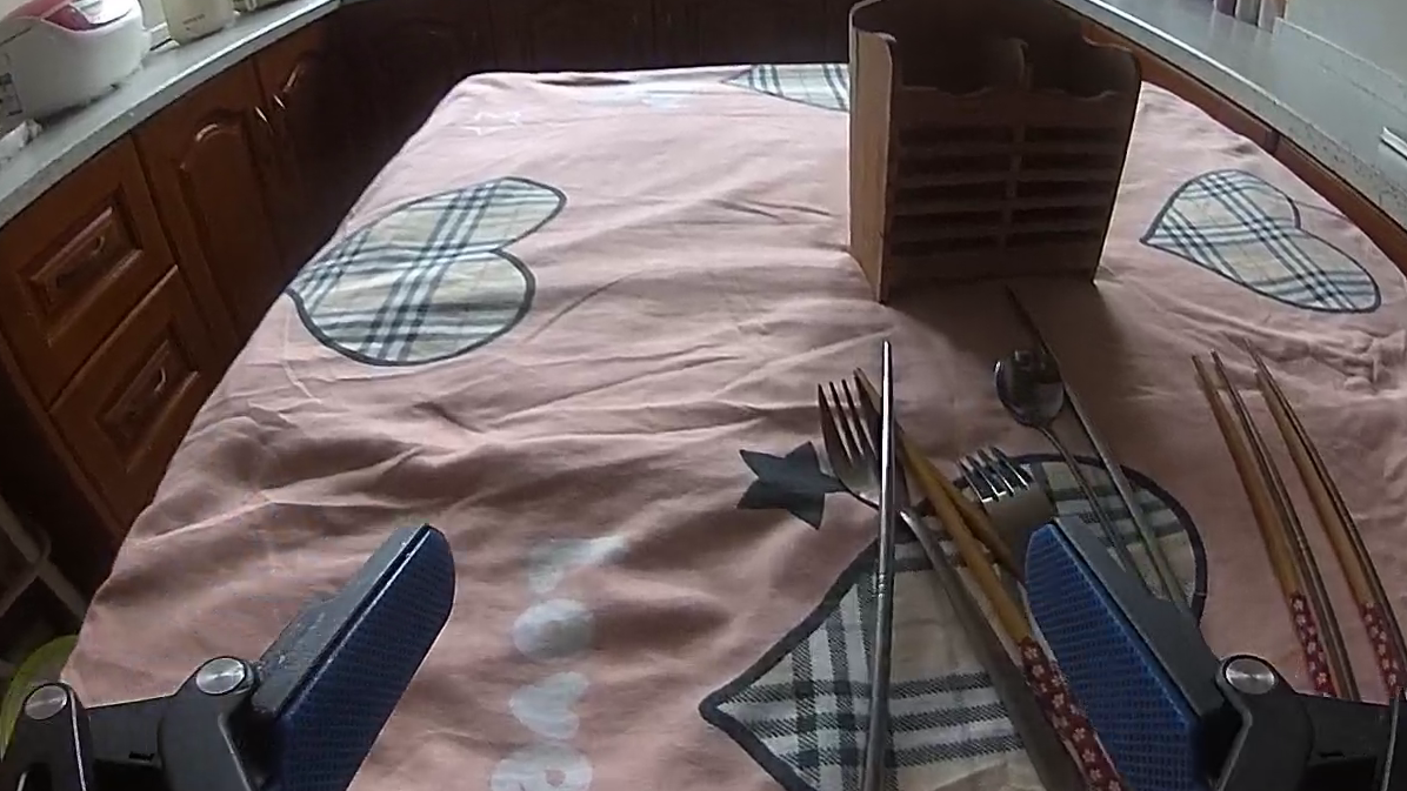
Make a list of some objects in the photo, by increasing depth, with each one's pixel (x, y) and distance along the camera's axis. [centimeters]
- chopstick: [1275, 534], 23.4 cm
- metal fork: [1015, 502], 26.2 cm
- metal spoon: [1028, 386], 30.0 cm

